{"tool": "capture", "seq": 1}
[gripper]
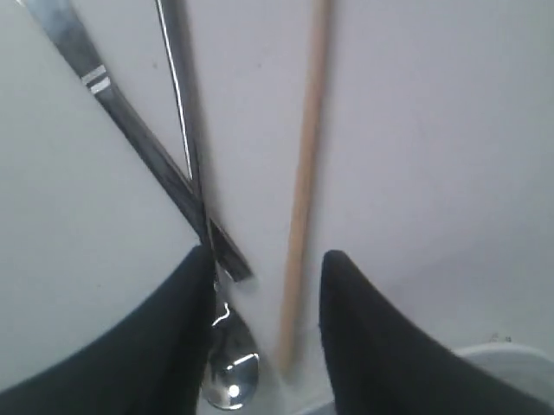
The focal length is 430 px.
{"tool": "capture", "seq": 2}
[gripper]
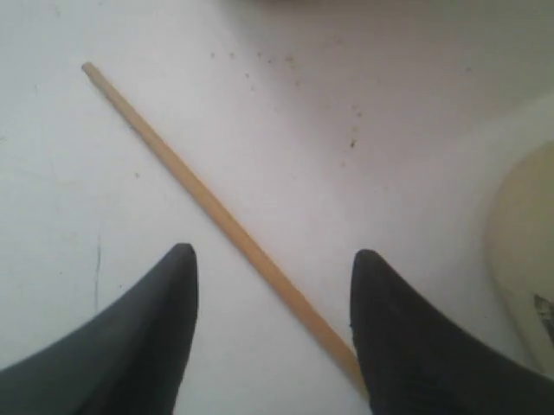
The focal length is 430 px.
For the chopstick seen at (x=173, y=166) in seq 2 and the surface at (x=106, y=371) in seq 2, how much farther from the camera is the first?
13.0 cm

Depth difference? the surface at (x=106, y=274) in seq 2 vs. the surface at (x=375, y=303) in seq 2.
8.8 cm

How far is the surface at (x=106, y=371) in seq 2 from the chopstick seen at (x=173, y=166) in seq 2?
13.7 cm

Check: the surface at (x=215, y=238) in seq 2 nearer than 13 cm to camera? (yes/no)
no

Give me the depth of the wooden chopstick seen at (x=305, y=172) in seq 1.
21.3 cm

